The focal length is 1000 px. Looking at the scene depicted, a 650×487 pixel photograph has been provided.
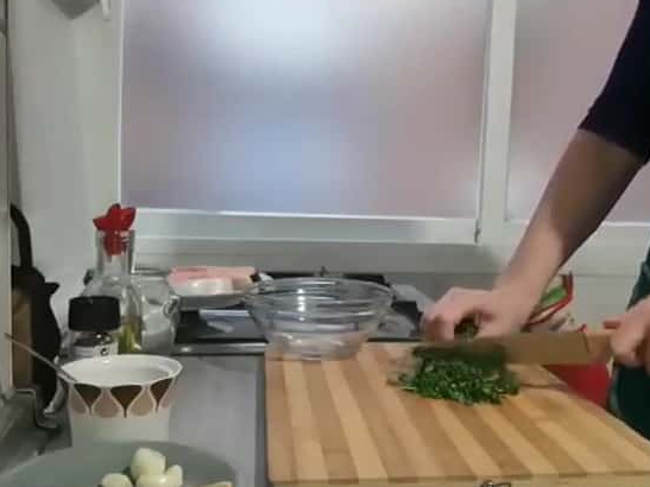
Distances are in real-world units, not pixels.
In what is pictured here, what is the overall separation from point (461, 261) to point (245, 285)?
50 centimetres

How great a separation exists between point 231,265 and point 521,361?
2.72ft

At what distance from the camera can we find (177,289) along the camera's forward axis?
126 cm

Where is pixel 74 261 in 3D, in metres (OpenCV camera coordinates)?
(-0.37, 0.03, 1.49)

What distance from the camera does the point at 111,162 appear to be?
1.64 m

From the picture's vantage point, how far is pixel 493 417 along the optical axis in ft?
2.48

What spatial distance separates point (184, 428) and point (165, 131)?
0.94 metres

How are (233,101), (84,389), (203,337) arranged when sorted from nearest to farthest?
(84,389), (203,337), (233,101)

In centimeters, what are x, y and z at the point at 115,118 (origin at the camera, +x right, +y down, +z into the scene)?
(-34, -20, 163)

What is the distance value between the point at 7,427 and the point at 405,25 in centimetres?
113

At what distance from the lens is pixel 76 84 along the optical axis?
5.19ft

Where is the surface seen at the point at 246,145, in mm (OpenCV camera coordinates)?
(-132, -165, 1691)

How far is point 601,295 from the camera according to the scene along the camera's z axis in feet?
5.48

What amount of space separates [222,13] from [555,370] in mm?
872

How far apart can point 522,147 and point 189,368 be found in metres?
0.88

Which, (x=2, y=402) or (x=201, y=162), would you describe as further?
(x=201, y=162)

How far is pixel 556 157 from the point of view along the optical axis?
171cm

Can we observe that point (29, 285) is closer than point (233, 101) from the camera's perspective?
Yes

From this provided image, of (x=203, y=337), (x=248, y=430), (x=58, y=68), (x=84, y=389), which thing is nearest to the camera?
(x=84, y=389)

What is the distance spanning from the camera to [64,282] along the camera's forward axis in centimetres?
139

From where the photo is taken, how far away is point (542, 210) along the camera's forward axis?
3.33 feet

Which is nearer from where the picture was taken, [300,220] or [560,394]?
[560,394]

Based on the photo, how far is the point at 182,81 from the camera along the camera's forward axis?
1.67 m
